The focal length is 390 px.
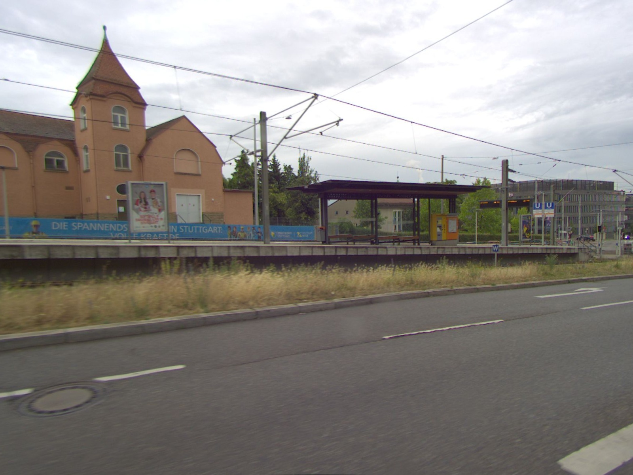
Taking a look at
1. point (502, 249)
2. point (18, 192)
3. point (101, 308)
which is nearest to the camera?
point (101, 308)

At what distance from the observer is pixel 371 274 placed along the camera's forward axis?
10.7m

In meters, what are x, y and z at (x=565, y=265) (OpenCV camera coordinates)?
(11.60, 1.24, 17.98)

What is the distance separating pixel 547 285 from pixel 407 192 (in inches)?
432

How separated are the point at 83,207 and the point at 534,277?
39665mm

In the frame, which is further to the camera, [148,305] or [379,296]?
[379,296]

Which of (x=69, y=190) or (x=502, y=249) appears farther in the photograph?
(x=69, y=190)

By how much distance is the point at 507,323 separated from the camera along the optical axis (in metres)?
6.96

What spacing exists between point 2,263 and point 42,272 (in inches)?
37.8

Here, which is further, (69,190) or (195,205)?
(195,205)

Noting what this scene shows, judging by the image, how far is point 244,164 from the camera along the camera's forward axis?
6497cm

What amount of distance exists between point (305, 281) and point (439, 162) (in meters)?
47.7

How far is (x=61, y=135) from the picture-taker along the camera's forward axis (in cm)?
3906

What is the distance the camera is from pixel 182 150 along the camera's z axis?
4258 centimetres

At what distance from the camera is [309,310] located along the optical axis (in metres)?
8.01

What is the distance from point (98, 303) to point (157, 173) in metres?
36.3

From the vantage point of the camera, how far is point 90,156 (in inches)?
1440

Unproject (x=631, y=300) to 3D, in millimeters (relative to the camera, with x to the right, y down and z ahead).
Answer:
(7849, 1514, 9603)

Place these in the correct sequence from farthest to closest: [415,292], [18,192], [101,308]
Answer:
[18,192]
[415,292]
[101,308]

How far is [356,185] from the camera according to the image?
61.7 ft

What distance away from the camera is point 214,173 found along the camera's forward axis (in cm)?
4520

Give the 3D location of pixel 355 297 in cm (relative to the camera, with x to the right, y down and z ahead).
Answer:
(91, 133, 905)

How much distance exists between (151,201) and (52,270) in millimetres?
4314
